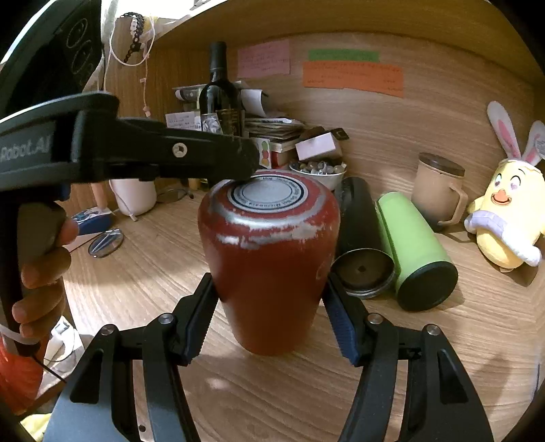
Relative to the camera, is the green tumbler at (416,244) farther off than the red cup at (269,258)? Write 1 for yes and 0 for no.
1
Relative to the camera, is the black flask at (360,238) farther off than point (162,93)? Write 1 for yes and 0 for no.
0
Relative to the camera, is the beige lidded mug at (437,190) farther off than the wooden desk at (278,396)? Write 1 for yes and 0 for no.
1
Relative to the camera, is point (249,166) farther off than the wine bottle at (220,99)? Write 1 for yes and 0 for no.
0
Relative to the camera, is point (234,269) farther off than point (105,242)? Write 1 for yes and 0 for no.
0
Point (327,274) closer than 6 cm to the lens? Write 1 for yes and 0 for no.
0
